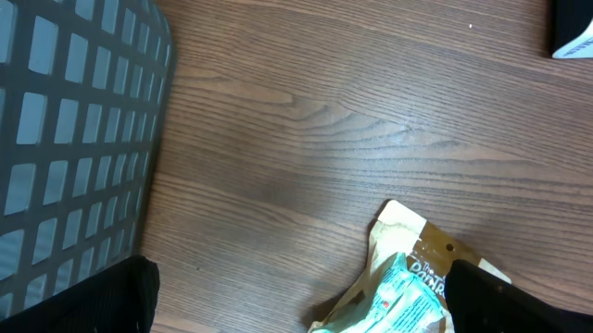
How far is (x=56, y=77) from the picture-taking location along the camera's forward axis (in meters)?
0.158

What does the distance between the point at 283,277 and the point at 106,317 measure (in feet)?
0.928

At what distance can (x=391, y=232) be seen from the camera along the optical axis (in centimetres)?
31.2

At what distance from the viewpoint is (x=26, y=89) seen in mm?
142

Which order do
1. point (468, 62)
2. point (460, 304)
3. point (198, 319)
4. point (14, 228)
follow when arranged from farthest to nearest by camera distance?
point (198, 319)
point (468, 62)
point (14, 228)
point (460, 304)

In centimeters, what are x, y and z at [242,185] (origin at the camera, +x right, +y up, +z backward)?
(-6.2, -2.0, -33.5)

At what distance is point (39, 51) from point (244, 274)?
275mm

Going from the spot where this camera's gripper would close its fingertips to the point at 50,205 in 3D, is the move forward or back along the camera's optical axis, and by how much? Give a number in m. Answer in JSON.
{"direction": "forward", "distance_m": 0.081}

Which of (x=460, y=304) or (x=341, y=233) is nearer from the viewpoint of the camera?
(x=460, y=304)

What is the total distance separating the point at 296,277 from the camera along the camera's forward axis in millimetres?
341

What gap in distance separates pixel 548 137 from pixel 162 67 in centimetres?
40.7

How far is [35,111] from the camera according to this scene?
150 mm

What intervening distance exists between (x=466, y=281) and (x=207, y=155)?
29.3 centimetres

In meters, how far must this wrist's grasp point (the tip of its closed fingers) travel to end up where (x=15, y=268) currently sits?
0.166

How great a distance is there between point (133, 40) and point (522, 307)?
270 mm

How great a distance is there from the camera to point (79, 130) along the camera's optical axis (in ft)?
0.613

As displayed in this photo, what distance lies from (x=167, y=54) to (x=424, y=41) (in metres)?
0.265

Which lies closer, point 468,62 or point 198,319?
point 468,62

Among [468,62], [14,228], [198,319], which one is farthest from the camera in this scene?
[198,319]

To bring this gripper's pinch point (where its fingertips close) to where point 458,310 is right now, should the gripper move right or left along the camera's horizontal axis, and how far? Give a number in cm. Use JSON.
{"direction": "right", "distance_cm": 4.9}

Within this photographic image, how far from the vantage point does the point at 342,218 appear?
13.12 inches

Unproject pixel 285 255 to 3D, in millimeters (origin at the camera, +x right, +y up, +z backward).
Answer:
(-14, -100, -339)

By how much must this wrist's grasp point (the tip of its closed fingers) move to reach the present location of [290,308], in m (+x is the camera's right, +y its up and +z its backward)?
(-0.008, -0.129, -0.249)

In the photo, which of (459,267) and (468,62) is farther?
(468,62)

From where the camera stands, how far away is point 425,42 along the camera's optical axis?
1.037 ft

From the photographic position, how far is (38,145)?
0.157 meters

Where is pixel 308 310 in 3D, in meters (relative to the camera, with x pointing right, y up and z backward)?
(0.011, -0.164, -0.344)
